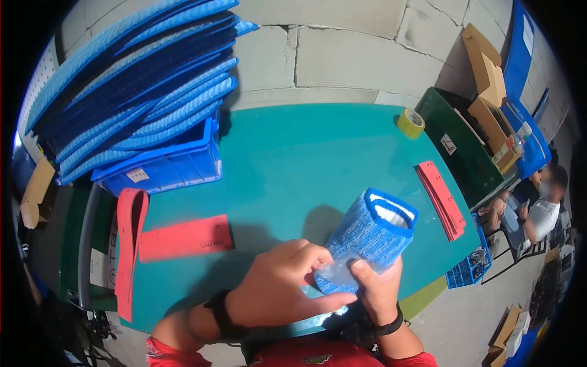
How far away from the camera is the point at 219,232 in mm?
322

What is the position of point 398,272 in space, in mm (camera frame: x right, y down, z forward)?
(138, 121, 213)

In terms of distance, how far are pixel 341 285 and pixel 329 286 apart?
0.020m

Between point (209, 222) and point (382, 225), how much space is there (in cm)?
30.1

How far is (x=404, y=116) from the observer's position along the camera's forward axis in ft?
1.696

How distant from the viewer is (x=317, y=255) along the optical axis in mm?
187

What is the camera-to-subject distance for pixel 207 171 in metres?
0.371

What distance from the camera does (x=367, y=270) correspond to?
196mm

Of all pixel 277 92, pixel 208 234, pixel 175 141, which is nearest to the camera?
pixel 208 234

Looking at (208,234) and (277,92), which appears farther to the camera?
(277,92)

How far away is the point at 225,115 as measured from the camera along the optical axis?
0.502 m

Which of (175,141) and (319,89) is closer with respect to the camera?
(175,141)

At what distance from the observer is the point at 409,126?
20.00 inches

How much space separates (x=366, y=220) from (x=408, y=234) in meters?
0.053

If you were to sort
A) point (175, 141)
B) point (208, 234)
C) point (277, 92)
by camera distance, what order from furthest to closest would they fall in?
point (277, 92)
point (175, 141)
point (208, 234)

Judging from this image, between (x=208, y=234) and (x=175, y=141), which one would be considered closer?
(x=208, y=234)

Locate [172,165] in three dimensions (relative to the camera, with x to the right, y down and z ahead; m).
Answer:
(-0.255, -0.041, 0.317)

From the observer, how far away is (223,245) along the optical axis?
1.017 ft

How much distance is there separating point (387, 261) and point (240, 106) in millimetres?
543

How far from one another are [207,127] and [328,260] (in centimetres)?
30.2

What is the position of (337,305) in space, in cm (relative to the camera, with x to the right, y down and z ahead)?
(3.7, 11.4, 14.9)

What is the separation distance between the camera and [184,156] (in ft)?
1.007

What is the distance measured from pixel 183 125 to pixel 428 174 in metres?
0.617
